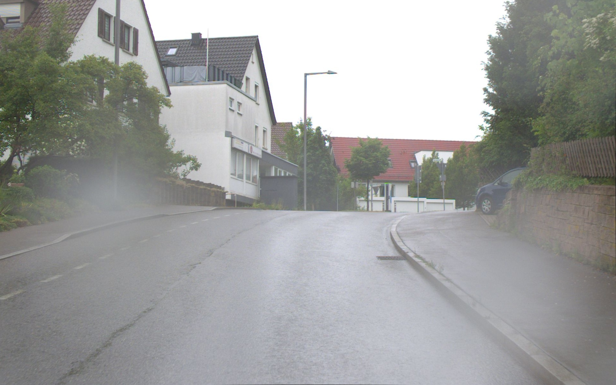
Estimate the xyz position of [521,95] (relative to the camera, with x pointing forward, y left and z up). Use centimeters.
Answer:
(3809, -748, 319)

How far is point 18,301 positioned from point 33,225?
42.0ft

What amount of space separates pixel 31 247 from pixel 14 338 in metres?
10.4

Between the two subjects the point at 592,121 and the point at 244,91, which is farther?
the point at 244,91

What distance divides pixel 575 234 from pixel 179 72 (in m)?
45.7

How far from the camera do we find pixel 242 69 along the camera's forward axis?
6784cm

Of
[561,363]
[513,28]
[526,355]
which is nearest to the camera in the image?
[561,363]

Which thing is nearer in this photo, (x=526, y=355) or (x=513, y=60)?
(x=526, y=355)

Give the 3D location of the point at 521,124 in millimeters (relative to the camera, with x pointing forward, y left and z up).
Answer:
(37865, -7415, 2201)

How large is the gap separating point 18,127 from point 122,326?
22083 millimetres

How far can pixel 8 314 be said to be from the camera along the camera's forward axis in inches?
450

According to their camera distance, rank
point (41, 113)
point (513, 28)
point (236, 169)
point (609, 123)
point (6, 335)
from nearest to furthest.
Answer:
1. point (6, 335)
2. point (609, 123)
3. point (41, 113)
4. point (513, 28)
5. point (236, 169)

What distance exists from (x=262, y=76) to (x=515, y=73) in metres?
33.7

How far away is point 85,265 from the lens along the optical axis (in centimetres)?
1725

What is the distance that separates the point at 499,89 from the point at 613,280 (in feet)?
85.9

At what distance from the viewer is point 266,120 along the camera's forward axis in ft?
232

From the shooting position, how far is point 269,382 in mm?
8247

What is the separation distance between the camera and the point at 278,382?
26.4 ft

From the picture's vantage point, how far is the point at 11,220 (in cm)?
2406

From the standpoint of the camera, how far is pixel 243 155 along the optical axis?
60.1 meters

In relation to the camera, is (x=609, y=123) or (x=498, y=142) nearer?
(x=609, y=123)

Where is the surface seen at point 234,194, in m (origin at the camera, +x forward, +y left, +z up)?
(50.98, 3.34, -0.29)

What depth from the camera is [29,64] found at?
103 ft
